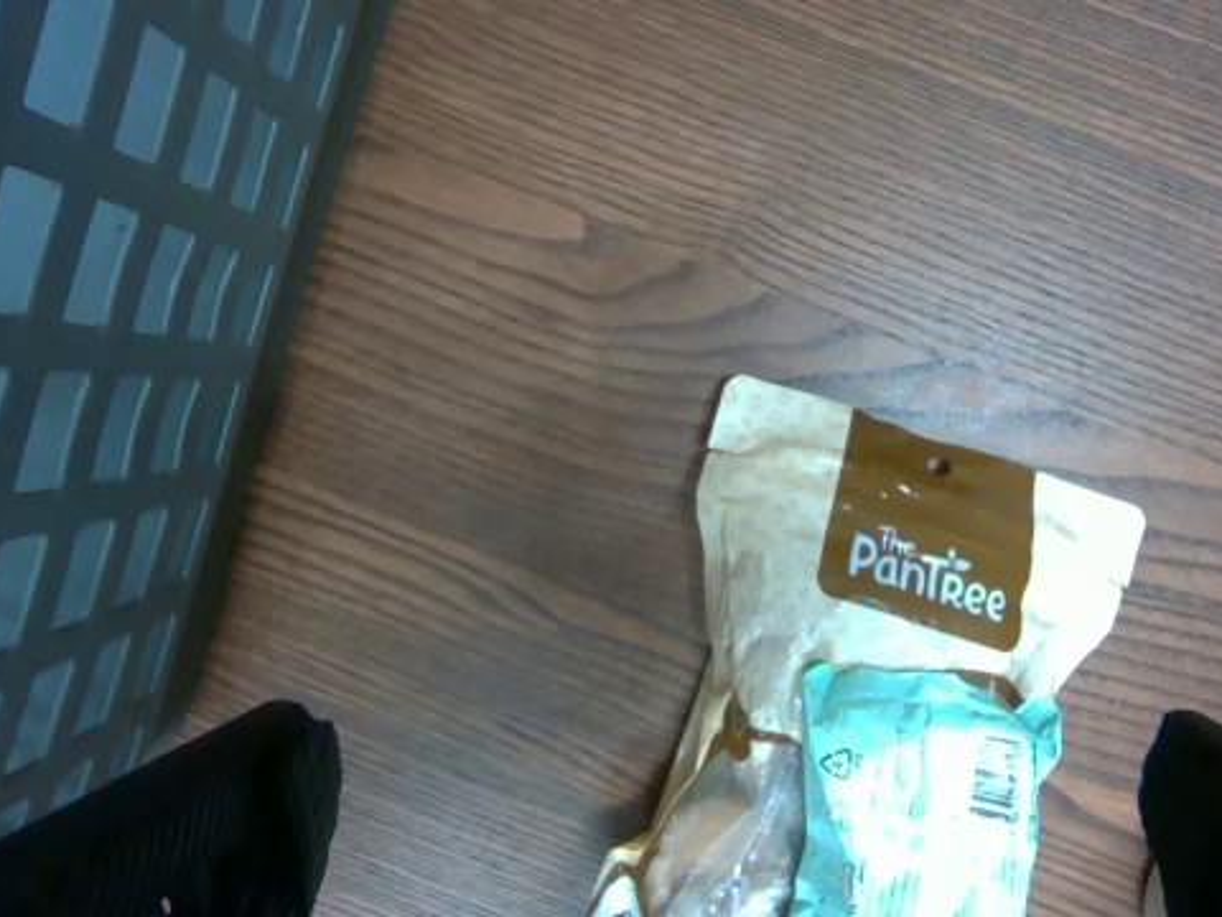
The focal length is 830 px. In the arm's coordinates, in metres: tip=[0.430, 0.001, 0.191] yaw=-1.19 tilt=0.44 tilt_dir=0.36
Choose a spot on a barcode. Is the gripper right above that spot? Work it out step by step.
Barcode: pixel (1001, 755)
Going straight down, the gripper lands at: (713, 559)
Gap right in the picture ~ 0.085 m
Gap up in the picture ~ -0.052 m
Picture right, in the arm's axes = (cos(yaw), sin(yaw)) = (cos(-1.19), sin(-1.19)) = (0.372, -0.928)
Picture up, in the arm's axes = (-sin(yaw), cos(yaw)) = (0.928, 0.372)
Move = gap right * picture right + gap up * picture up = 0.085 * (0.372, -0.928) + (-0.052) * (0.928, 0.372) = (-0.017, -0.098) m
Target = tip + move = (0.430, 0.001) + (-0.017, -0.098) = (0.413, -0.097) m
Distance to move = sqrt((-0.017)**2 + (-0.098)**2) = 0.099 m
Lined up (within 0.02 m)? 0.099 >= 0.02, so no
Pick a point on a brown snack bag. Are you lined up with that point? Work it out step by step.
Brown snack bag: pixel (905, 556)
Going straight down, the gripper lands at: (713, 559)
Gap right in the picture ~ 0.060 m
Gap up in the picture ~ 0.003 m
Picture right, in the arm's axes = (cos(yaw), sin(yaw)) = (cos(-1.19), sin(-1.19)) = (0.372, -0.928)
Picture up, in the arm's axes = (-sin(yaw), cos(yaw)) = (0.928, 0.372)
Move = gap right * picture right + gap up * picture up = 0.060 * (0.372, -0.928) + 0.003 * (0.928, 0.372) = (0.025, -0.055) m
Target = tip + move = (0.430, 0.001) + (0.025, -0.055) = (0.455, -0.054) m
Distance to move = sqrt(0.025**2 + (-0.055)**2) = 0.060 m
Lined up (within 0.02 m)? 0.060 >= 0.02, so no
